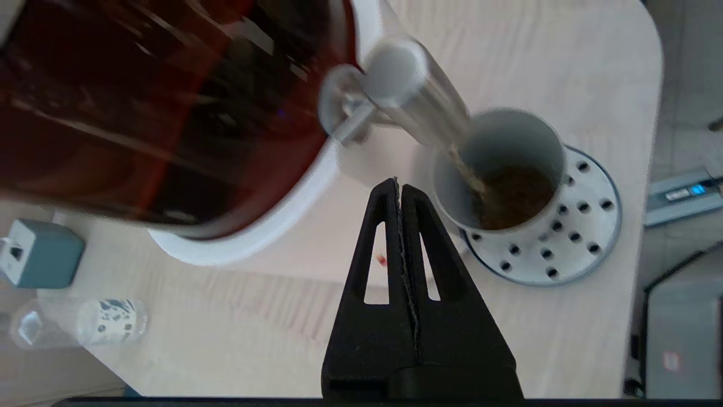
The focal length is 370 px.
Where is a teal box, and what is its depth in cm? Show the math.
Pixel: (39, 254)
Edges: (36, 288), (45, 221)
Span in pixels = √((45 − 36)² + (288 − 221)²) = 68 px
True span ≈ 14.7 cm
Distance from the camera = focal length × true span ÷ span in pixels = 370 × 14.7 ÷ 68 = 80.0 cm
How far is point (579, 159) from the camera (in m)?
0.290
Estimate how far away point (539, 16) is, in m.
0.384
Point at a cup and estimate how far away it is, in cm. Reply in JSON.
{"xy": [508, 142], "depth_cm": 24.4}
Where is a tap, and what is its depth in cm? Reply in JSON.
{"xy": [407, 101], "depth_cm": 13.1}
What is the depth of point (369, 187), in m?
0.196
